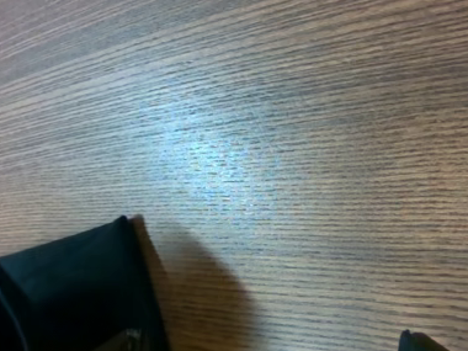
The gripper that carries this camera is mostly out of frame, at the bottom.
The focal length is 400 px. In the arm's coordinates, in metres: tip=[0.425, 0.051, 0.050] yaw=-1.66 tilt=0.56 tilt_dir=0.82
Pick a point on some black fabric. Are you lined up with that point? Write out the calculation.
Black fabric: pixel (24, 309)
Where the gripper would land: (344, 283)
Offset right in the image ≈ -0.135 m
Offset up in the image ≈ -0.022 m
Image right, in the arm's axes = (cos(yaw), sin(yaw)) = (cos(-1.66), sin(-1.66)) = (-0.089, -0.996)
Image up, in the arm's axes = (-sin(yaw), cos(yaw)) = (0.996, -0.089)
Move = offset right * image right + offset up * image up = -0.135 * (-0.089, -0.996) + (-0.022) * (0.996, -0.089) = (-0.010, 0.136) m
Goal = tip + move = (0.425, 0.051) + (-0.010, 0.136) = (0.415, 0.187) m
Distance to move = sqrt((-0.010)^2 + 0.136^2) = 0.136 m
Lined up (within 0.02 m)? 0.136 >= 0.02, so no
